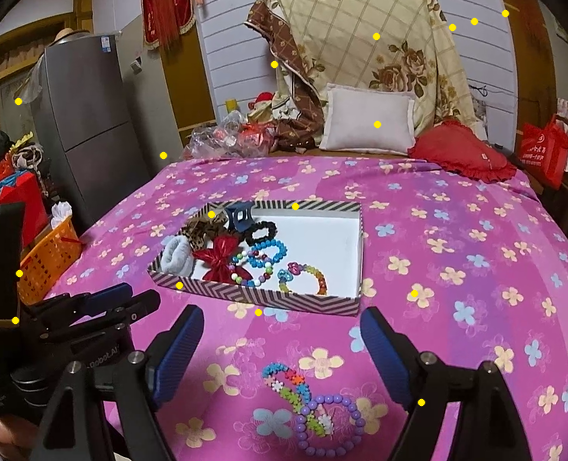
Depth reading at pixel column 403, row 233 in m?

0.386 m

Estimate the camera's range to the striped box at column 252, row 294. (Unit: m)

0.291 m

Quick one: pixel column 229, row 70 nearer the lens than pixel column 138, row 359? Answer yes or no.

no

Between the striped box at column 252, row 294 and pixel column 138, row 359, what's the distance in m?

0.228 m

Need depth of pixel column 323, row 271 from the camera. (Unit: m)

0.340 m

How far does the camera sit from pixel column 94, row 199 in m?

1.050 m

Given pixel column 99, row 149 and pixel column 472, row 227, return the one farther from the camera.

pixel column 99, row 149

